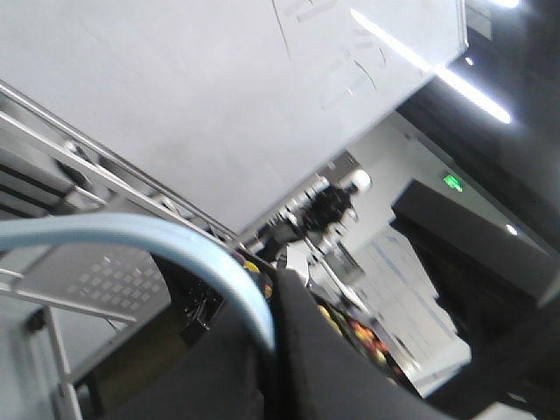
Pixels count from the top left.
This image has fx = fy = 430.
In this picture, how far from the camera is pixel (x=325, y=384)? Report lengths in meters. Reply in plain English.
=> I'd estimate 0.067 m.
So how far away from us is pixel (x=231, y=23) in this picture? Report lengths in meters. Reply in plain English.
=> 0.804 m or so.
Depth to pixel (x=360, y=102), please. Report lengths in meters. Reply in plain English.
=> Around 1.175 m.
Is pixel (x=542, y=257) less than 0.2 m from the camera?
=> no
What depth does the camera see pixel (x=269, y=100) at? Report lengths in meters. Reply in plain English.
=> 0.988 m, roughly.
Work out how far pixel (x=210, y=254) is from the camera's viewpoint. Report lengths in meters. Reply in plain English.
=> That's 0.079 m.
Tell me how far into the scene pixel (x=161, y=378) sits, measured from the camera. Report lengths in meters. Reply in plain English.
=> Its depth is about 0.068 m.
